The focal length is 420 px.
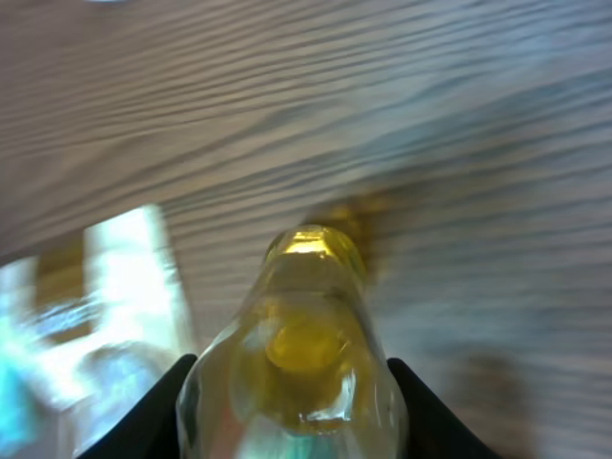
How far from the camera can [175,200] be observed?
22.7 centimetres

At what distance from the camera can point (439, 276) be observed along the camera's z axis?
0.182 metres

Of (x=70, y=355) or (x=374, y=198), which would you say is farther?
(x=70, y=355)

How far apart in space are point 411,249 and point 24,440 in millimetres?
363

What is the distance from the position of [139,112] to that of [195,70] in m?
0.043

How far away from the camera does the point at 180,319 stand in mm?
246

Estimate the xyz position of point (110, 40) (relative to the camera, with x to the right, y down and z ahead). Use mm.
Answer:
(-104, -101, 216)

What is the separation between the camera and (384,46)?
0.546 ft

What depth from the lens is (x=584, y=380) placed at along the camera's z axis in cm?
17.0

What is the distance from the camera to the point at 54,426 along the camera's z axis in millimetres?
334

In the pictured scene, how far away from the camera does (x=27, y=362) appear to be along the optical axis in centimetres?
27.2

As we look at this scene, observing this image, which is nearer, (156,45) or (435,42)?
(435,42)

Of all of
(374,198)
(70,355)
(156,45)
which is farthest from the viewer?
(70,355)

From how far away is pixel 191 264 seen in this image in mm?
234

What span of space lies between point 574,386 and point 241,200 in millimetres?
170

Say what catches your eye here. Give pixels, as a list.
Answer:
- yellow bottle (295,344)

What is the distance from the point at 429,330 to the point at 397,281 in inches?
1.07

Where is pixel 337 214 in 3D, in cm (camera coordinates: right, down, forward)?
(1.4, -0.7, 19.3)
